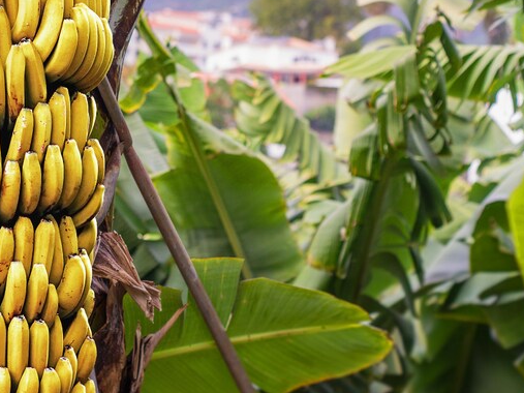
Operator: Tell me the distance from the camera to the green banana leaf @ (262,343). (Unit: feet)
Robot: 7.8 feet
